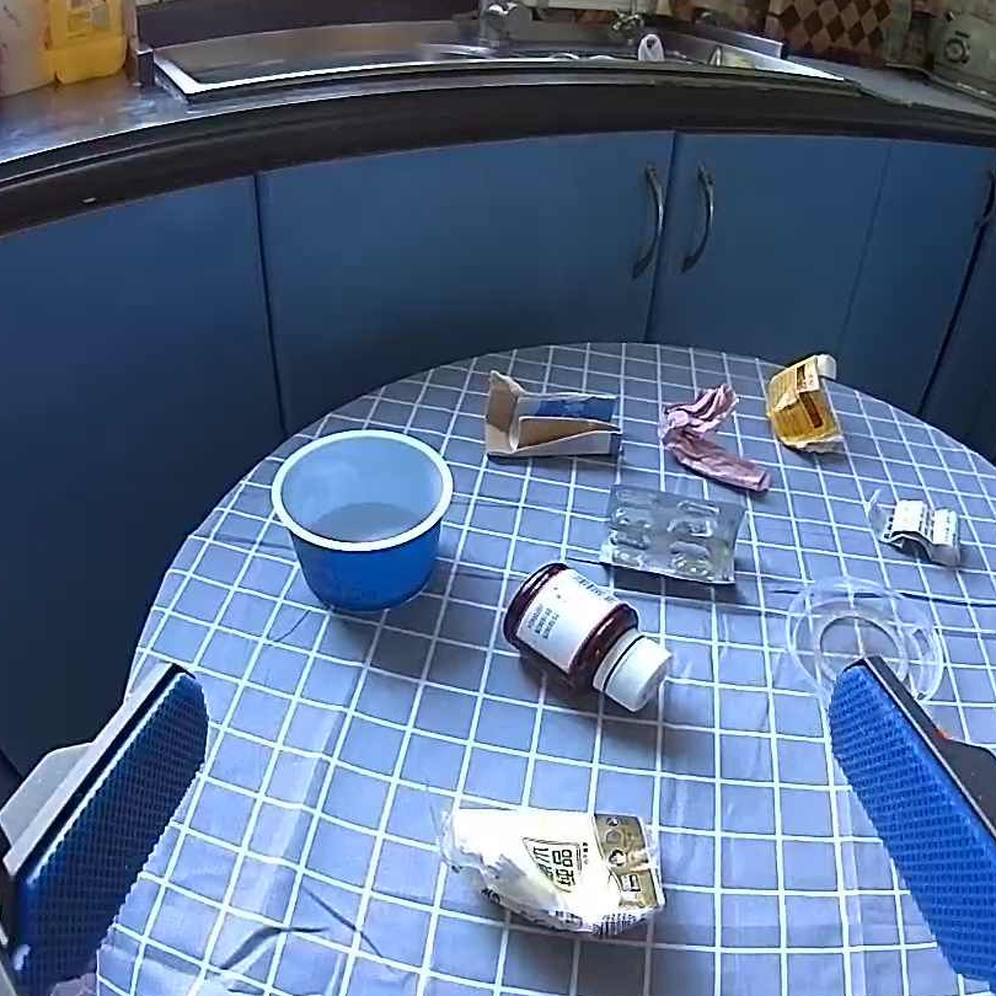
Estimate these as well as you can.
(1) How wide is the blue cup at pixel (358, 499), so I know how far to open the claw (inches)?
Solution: Probably around 3.3 in.
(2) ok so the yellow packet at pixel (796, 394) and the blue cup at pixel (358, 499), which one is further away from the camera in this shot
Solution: The yellow packet is further.
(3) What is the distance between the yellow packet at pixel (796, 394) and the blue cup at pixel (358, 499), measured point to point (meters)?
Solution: Approximately 0.297 m.
